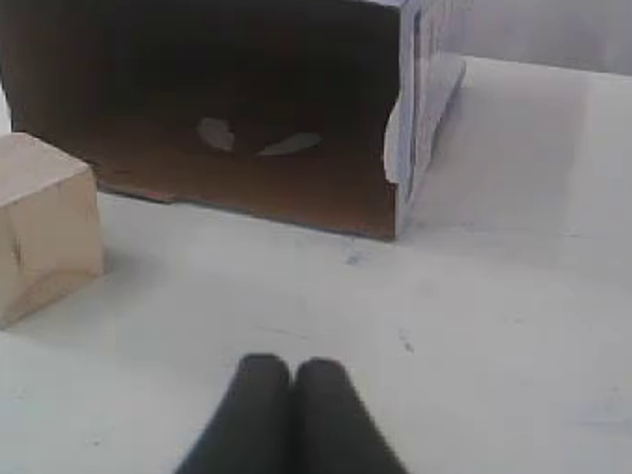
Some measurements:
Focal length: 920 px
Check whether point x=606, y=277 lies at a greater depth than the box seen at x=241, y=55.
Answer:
No
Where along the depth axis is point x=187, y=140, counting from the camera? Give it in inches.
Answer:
Maybe 23.0 in.
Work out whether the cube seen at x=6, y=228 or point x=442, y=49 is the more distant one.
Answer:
Point x=442, y=49 is the farther one.
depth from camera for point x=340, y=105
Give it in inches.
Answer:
The camera is 24.9 in from point x=340, y=105.
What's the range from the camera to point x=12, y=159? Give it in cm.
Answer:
43.4 cm, roughly.
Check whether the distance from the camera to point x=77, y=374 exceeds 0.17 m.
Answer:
Yes
